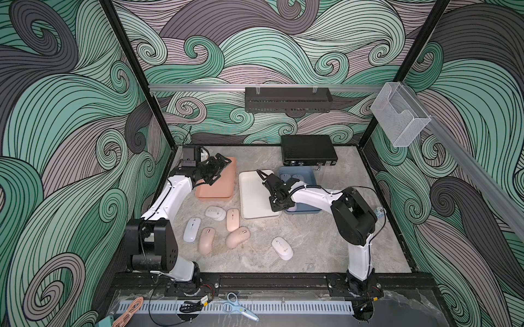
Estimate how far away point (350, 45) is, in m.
0.85
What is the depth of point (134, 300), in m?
0.71
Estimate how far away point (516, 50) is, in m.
0.52
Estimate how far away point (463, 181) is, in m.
0.66
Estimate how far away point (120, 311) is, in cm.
70.1
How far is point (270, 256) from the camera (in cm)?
82.2
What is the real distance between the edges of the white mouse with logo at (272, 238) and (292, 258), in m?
0.11
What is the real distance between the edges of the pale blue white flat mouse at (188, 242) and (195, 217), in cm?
10.6
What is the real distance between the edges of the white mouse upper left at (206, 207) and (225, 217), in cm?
11.0
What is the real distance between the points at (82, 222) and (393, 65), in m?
1.36
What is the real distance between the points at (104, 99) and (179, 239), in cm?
62.6
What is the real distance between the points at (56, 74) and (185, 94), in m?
0.52
